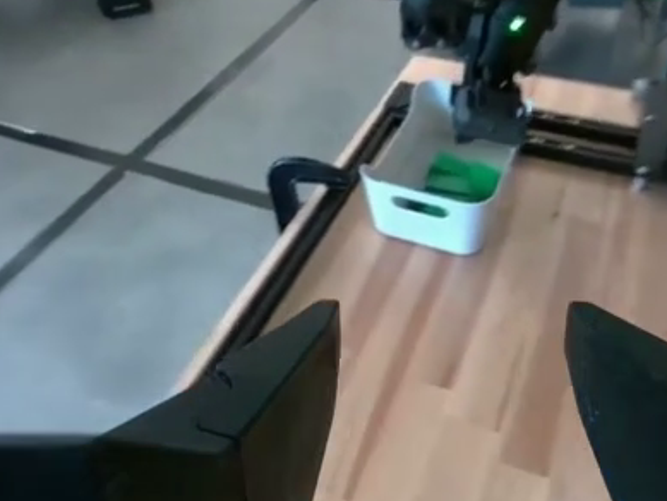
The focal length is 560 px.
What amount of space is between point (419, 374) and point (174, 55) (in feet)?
9.129

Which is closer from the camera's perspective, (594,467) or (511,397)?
(594,467)

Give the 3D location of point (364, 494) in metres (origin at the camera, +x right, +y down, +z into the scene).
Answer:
(0.025, 0.185, 0.426)

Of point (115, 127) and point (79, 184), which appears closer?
point (79, 184)

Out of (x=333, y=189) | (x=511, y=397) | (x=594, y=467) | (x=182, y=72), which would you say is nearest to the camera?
(x=594, y=467)

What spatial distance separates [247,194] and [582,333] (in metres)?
2.024

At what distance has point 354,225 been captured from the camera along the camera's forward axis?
0.619m

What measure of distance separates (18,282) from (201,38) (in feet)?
5.447

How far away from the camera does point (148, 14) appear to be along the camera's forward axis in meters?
3.257

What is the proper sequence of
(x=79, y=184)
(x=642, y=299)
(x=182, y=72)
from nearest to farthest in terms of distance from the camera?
(x=642, y=299), (x=79, y=184), (x=182, y=72)

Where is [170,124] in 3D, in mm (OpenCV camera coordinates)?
(-680, -537, 2458)

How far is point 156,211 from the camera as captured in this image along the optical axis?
81.27 inches

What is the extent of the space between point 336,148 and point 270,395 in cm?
217.1

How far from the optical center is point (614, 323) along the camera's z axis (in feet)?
0.292

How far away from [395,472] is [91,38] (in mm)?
3255

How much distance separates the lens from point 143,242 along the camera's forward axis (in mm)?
1965

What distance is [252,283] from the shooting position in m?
0.573

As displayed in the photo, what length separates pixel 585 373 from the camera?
0.092 meters

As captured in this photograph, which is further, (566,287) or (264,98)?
(264,98)

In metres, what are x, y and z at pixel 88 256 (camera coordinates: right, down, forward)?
(-0.796, 0.018, 1.954)

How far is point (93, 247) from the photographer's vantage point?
1977 millimetres

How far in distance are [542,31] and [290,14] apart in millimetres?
2971

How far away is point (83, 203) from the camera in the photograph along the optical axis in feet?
7.079
